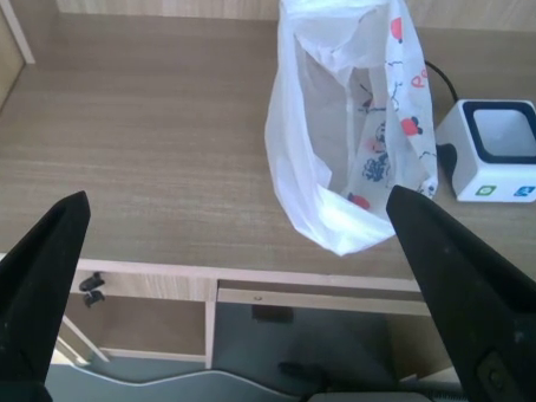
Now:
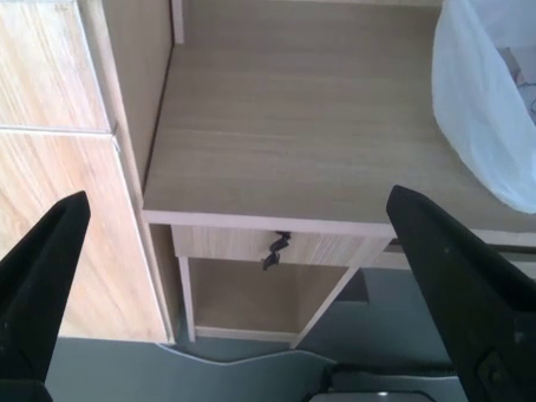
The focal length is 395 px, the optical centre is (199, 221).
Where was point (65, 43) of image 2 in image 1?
out of view
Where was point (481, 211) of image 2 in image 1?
[295, 250]
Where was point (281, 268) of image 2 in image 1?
hidden
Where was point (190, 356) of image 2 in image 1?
[105, 377]
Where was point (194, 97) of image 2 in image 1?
[27, 123]
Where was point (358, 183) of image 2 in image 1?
[171, 219]
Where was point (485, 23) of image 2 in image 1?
[341, 44]
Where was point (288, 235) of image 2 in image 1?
[99, 275]
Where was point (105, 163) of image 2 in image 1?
out of view
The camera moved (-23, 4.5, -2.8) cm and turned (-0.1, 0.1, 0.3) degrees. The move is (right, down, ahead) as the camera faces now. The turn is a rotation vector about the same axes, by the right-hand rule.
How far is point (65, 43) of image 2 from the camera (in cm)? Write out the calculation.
In image 1: out of view, so can't triangulate
Depth ≈ 29.8 cm
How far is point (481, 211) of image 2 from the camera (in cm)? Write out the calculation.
In image 1: (295, 250)
Lens distortion: small
Corrected for the turn = (295, 250) rotated by (0.1, -0.1, -0.3) degrees = (294, 249)
Shift in x = 294 − 481 = -187 px
Pixels from centre = 294 − 199 = 95 px
Depth = (focal length × move right − pixels from centre × move ahead) ÷ shift = (395 × (-23) − 95 × (-2.8)) ÷ (-187) = (-9085 − (-266)) ÷ (-187) = -8819 ÷ (-187) = 47.2 cm
